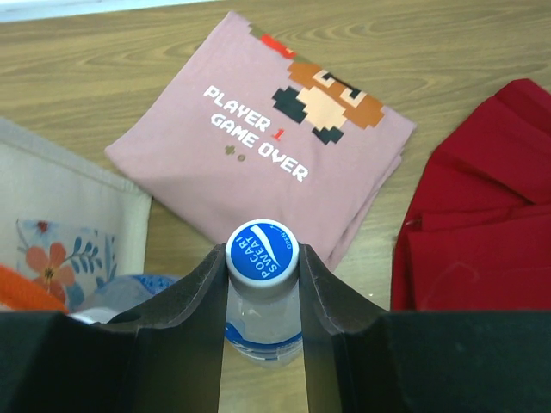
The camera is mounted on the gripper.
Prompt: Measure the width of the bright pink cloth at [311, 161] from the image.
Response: roughly 0.244 m

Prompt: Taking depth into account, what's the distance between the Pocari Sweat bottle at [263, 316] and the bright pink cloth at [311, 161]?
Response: roughly 0.204 m

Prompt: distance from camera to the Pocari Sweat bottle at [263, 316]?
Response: roughly 0.157 m

